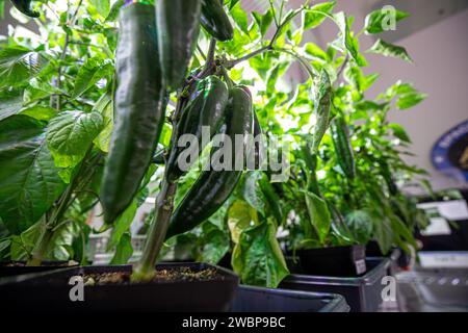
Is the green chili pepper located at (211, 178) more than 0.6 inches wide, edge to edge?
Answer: Yep
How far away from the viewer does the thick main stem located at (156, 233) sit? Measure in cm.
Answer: The camera is 21.3 centimetres from the thick main stem located at (156, 233).
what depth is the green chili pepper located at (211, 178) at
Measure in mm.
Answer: I'd say 226 millimetres.
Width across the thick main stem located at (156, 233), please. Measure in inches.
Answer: Roughly 0.4 inches.
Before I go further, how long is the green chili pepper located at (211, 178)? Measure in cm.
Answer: Somewhere around 11.5 centimetres.
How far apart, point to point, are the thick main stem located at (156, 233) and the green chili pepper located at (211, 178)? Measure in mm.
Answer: 53 millimetres
